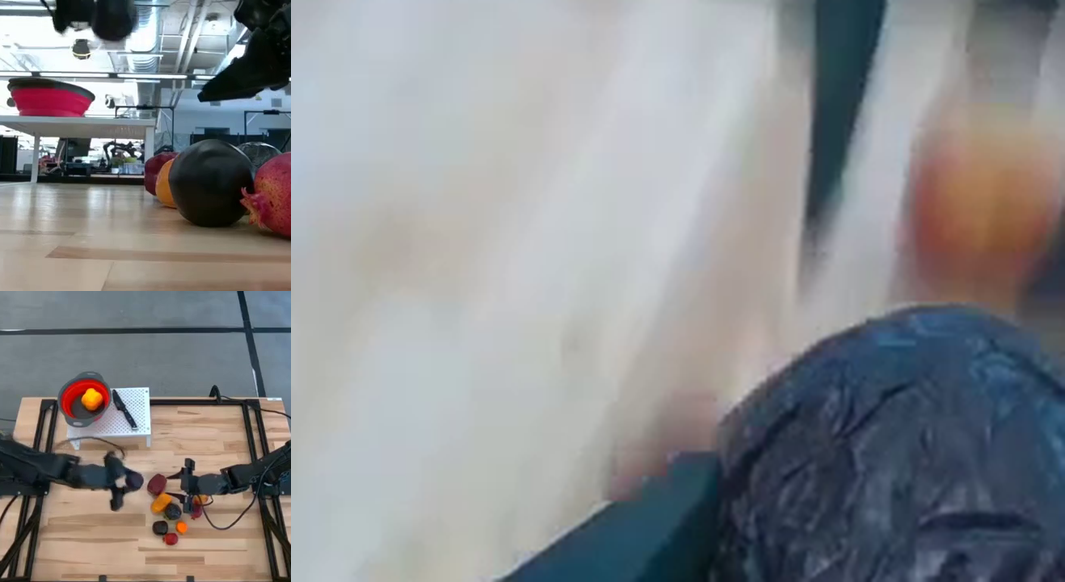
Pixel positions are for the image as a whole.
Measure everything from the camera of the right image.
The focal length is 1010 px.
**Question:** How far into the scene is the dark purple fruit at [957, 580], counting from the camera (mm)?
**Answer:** About 75 millimetres.

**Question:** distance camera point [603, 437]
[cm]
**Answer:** About 37.0 centimetres.

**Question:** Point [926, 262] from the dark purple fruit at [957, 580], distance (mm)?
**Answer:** About 337 millimetres.

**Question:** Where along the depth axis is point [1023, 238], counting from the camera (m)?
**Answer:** About 0.363 metres.

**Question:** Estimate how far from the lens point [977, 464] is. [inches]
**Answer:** About 3.2 inches.

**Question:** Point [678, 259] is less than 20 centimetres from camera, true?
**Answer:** No.

